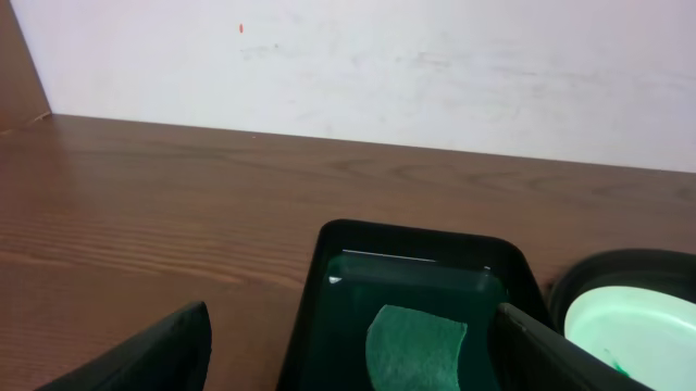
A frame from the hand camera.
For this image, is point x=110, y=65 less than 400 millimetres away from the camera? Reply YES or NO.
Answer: NO.
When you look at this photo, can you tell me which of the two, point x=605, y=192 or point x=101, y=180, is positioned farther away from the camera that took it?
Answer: Point x=605, y=192.
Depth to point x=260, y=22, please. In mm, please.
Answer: 537 millimetres.
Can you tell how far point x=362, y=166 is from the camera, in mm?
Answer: 544 millimetres.
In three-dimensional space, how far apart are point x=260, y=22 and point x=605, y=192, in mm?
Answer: 581 millimetres.
